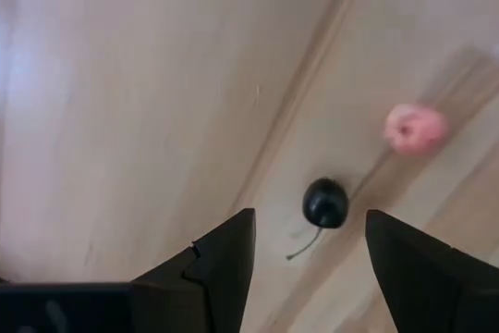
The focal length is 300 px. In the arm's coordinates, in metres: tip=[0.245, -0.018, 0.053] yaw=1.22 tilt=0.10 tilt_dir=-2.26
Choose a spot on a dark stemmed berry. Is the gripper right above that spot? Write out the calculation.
Dark stemmed berry: at (325, 203)
Going straight down, the gripper lands at: (313, 170)
Gap right in the picture ≈ 0.007 m
Gap up in the picture ≈ -0.009 m
Picture right, in the arm's axes = (cos(yaw), sin(yaw)) = (cos(1.22), sin(1.22)) = (0.344, 0.939)
Picture up, in the arm's axes = (-sin(yaw), cos(yaw)) = (-0.939, 0.344)
Move = gap right × picture right + gap up × picture up = 0.007 × (0.344, 0.939) + (-0.009) × (-0.939, 0.344) = (0.011, 0.003) m
New position = tip + move = (0.245, -0.018) + (0.011, 0.003) = (0.256, -0.015) m
Distance to move = √(0.011² + 0.003²) = 0.011 m
Lined up (within 0.02 m)? 0.011 < 0.02, so yes
